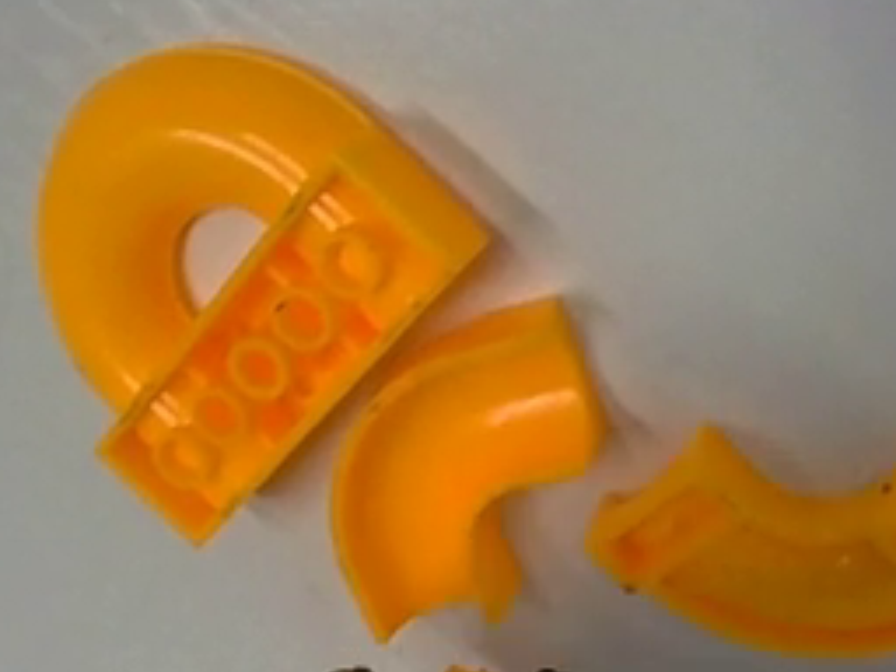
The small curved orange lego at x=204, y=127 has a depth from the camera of 0.132 metres.
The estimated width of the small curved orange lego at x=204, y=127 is 0.039 metres.
